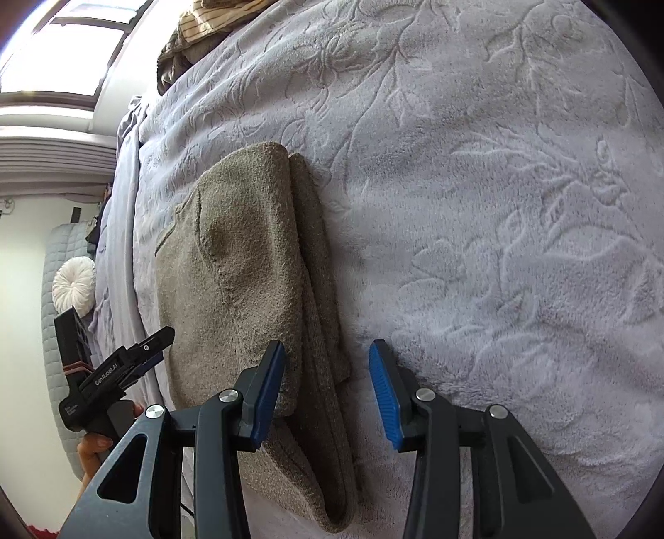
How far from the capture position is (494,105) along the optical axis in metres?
0.07

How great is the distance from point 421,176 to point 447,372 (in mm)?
88

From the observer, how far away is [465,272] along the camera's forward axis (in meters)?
0.09

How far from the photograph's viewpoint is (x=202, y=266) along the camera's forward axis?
170 mm

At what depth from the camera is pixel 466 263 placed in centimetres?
9.3

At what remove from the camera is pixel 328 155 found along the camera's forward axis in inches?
5.42

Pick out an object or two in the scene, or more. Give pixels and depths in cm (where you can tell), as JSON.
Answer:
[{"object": "round white cushion", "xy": [74, 284]}, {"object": "lavender embossed floral bedspread", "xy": [497, 207], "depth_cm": 8.3}, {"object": "bright window", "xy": [62, 46]}]

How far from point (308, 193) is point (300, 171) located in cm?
1.5

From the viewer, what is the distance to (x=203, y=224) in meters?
0.16

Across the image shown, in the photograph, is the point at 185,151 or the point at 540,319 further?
the point at 185,151

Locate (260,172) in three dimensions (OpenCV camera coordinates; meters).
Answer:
(-0.038, -0.066, 0.136)

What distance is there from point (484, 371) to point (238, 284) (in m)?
0.14

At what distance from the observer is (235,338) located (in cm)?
14.3

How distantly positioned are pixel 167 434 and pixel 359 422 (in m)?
0.10

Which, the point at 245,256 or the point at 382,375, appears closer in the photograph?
the point at 382,375

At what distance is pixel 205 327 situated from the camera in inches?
6.57

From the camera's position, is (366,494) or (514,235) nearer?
(514,235)

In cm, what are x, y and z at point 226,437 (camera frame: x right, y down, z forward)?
(-2.8, 4.4, 6.0)
